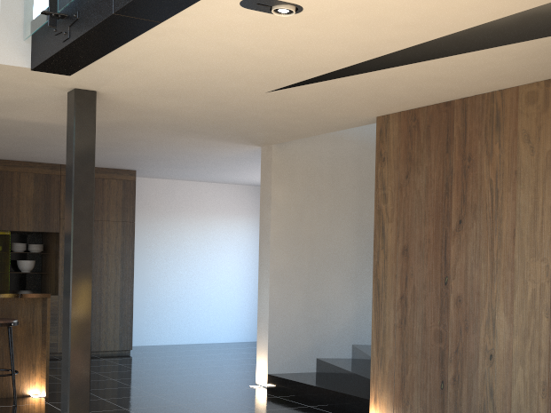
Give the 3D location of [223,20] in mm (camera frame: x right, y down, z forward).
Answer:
(-285, -994, 4304)

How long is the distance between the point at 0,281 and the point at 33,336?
3360mm

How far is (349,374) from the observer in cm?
793

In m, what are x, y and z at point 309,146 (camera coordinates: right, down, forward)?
(0.37, -0.67, 9.01)

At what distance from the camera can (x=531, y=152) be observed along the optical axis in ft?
18.6

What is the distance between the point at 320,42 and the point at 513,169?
1930mm

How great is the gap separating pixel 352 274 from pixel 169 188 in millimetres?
4678

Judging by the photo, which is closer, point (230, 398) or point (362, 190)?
point (230, 398)

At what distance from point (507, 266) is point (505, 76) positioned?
1.33m

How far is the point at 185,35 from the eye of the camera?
4571mm

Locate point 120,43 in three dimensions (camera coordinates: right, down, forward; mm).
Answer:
(-924, -963, 4697)

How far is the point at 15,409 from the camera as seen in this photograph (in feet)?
22.7

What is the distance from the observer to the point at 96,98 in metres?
6.08

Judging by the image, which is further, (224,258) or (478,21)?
(224,258)

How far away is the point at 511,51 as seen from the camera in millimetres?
4916

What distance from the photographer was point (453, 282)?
6.19 meters

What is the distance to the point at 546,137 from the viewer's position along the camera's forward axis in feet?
18.4

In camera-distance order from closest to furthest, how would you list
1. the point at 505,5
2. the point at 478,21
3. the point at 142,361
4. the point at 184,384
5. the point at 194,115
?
the point at 505,5, the point at 478,21, the point at 194,115, the point at 184,384, the point at 142,361

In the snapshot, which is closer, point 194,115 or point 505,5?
point 505,5

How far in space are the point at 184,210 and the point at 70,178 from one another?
22.7 ft

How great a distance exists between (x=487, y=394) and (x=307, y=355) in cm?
326

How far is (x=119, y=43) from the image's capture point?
4.70 metres

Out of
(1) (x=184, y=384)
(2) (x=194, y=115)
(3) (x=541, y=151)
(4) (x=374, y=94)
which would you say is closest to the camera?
(3) (x=541, y=151)
